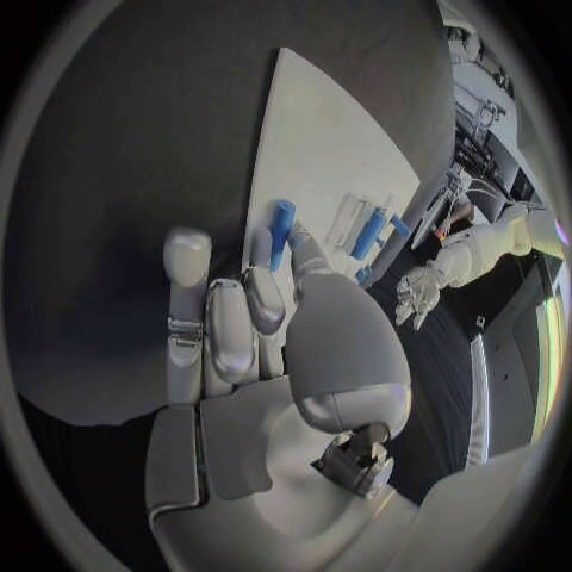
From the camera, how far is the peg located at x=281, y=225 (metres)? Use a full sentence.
The photo places the peg located at x=281, y=225 at a depth of 0.116 m.

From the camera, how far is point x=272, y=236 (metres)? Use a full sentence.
The photo places point x=272, y=236 at a depth of 0.124 m.

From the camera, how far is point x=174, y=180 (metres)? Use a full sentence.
The photo places point x=174, y=180 at a depth of 0.066 m.

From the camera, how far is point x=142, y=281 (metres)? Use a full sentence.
The photo places point x=142, y=281 at a depth of 0.086 m.

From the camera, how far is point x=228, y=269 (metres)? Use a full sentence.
The photo places point x=228, y=269 at a depth of 0.128 m.

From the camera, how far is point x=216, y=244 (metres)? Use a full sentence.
The photo places point x=216, y=244 at a depth of 0.108 m.

